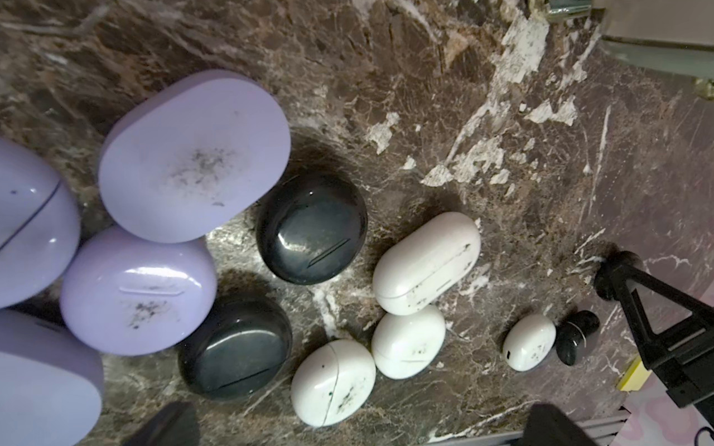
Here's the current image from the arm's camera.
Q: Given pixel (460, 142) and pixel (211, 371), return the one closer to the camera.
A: pixel (211, 371)
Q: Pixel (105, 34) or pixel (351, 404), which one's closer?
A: pixel (105, 34)
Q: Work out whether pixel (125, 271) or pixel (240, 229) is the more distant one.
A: pixel (240, 229)
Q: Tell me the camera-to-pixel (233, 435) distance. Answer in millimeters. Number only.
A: 210
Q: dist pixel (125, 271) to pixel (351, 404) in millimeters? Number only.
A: 141
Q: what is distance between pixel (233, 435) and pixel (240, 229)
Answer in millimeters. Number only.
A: 119
